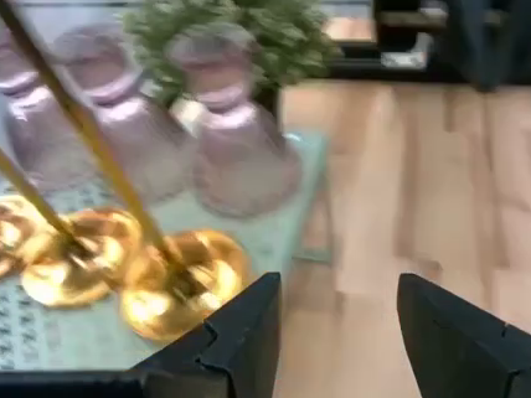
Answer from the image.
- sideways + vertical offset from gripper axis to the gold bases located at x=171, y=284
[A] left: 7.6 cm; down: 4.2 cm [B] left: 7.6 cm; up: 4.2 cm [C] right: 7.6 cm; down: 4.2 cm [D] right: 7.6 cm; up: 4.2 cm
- A
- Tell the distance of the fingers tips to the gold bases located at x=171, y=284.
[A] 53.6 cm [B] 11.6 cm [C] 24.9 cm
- B
